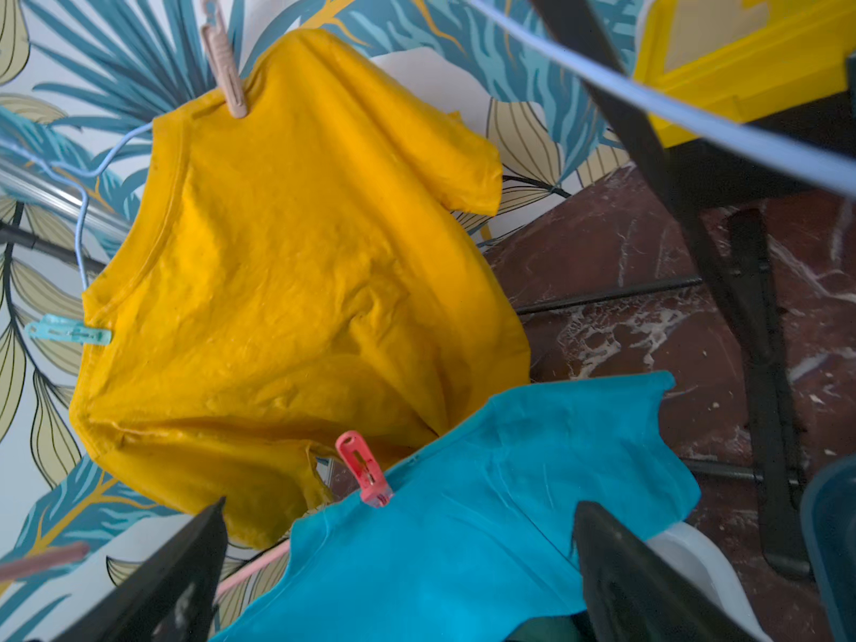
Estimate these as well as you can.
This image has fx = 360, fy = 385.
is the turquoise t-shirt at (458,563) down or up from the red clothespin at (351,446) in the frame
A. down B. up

A

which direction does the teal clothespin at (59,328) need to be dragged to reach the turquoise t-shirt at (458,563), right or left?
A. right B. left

A

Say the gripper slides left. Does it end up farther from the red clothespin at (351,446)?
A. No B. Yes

A

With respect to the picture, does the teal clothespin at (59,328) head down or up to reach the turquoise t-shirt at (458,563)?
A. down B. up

A

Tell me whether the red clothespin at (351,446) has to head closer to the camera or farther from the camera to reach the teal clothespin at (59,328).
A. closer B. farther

B

